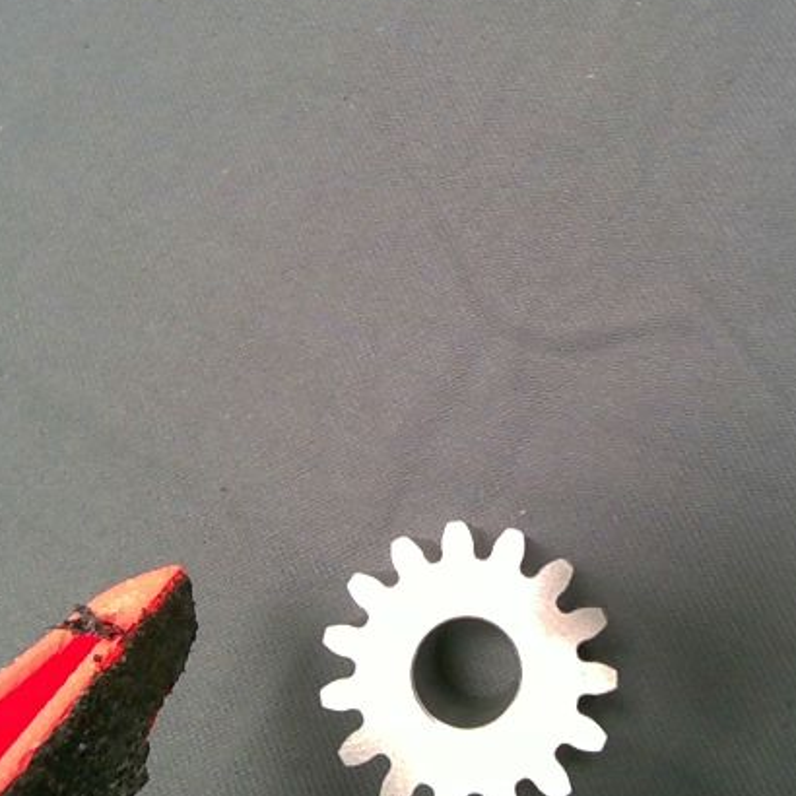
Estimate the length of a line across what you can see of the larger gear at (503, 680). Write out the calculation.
True span ≈ 3.7 cm
Edges: (355, 671), (615, 687)
Span in pixels = √((615 - 355)² + (687 - 671)²) = 260 px
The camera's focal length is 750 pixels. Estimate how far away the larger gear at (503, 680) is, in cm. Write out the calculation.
Depth = focal length · true span / span in pixels = 750 · 3.7 / 260 = 10.7 cm
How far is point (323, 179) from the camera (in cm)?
14.9
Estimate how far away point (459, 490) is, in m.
0.137
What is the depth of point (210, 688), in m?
0.134
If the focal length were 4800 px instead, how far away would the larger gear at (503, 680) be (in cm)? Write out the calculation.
Depth = focal length · true span / span in pixels = 4800 · 3.7 / 260 = 68.3 cm
